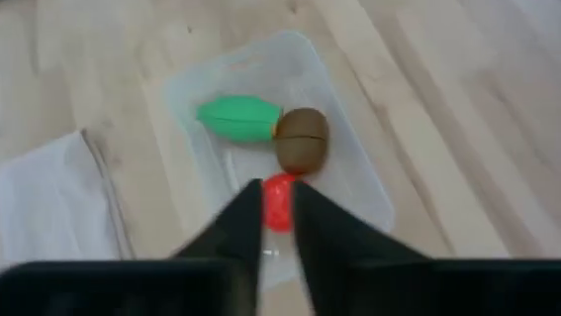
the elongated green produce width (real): 4.4 cm
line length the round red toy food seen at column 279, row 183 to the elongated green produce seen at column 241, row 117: 7.2 cm
